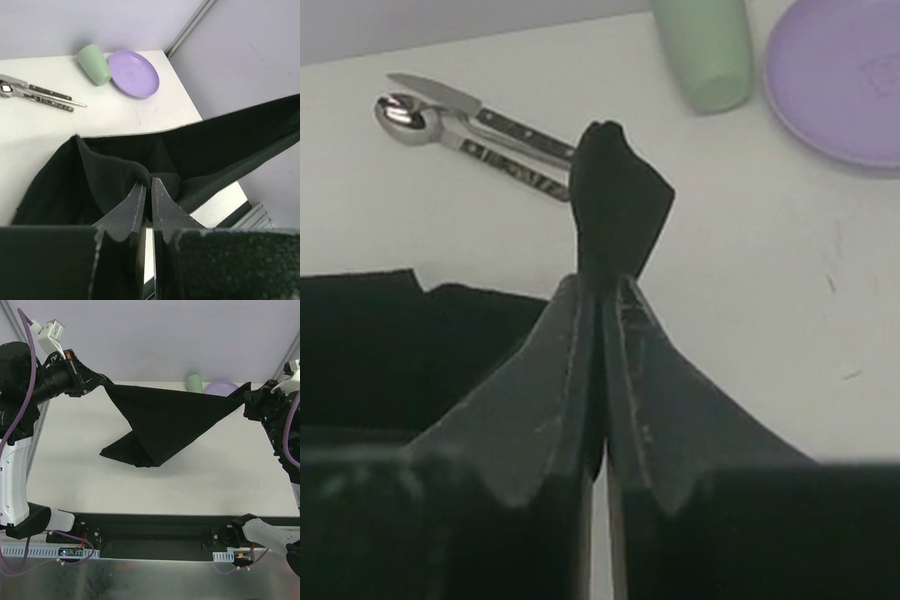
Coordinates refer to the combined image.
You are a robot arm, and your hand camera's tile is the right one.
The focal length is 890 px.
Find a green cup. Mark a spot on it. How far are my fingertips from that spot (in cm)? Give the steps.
Where the fingertips would meet: pixel (599, 296), depth ≈ 14.9 cm
Green cup: pixel (705, 35), depth ≈ 70.7 cm
Ahead = object depth - fingertip depth = 70.7 - 14.9 = 55.8 cm
Right of the fingertips ≈ 8.0 cm
Down from the fingertips ≈ -14.2 cm
Total distance = √(ahead² + right² + down²) = √(55.8² + 8.0² + (-14.2)²) = 58.1 cm
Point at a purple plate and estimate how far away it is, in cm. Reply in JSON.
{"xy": [896, 62], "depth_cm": 71.0}
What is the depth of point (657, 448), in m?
0.08
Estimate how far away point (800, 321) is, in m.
0.62
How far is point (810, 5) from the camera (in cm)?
74.7
